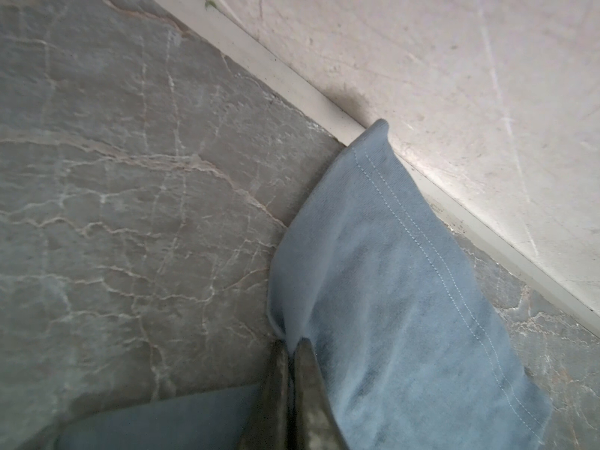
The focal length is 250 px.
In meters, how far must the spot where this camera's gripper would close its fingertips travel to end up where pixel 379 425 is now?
0.051

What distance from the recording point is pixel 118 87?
81mm

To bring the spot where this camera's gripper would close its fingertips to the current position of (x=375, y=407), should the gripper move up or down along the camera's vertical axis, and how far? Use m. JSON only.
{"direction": "down", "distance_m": 0.025}

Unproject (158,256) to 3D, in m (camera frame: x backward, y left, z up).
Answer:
(-0.084, 0.048, -0.010)

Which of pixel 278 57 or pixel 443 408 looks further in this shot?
pixel 443 408

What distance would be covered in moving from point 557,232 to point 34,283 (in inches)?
10.59

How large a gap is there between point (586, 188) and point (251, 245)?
0.572ft

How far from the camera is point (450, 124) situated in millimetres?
126

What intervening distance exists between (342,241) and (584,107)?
0.107 meters

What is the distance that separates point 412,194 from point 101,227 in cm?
13.5

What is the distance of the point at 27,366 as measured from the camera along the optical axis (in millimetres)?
69

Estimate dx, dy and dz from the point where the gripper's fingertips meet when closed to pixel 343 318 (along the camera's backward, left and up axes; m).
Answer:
(-0.012, -0.022, 0.011)

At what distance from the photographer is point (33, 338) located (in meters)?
0.069

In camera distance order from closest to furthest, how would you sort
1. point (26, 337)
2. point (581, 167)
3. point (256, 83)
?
point (26, 337), point (256, 83), point (581, 167)

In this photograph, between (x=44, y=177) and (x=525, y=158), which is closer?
(x=44, y=177)

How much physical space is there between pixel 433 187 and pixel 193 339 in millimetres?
142

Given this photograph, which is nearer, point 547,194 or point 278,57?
point 278,57

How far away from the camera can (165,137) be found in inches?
3.42

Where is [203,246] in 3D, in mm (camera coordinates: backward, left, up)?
(-90, 35, -7)

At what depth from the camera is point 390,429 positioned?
0.373 ft

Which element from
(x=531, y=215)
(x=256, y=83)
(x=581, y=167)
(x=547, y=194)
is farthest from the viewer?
(x=531, y=215)

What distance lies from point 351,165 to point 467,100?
2.24 inches

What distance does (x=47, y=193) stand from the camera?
0.237 ft

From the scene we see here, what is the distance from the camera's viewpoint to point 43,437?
0.069m

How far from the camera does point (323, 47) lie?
11.1 cm

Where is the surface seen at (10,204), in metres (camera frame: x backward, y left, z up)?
(-0.069, 0.082, 0.005)

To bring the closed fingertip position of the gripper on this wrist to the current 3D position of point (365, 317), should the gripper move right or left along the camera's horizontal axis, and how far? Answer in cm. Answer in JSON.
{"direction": "right", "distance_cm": 3.2}
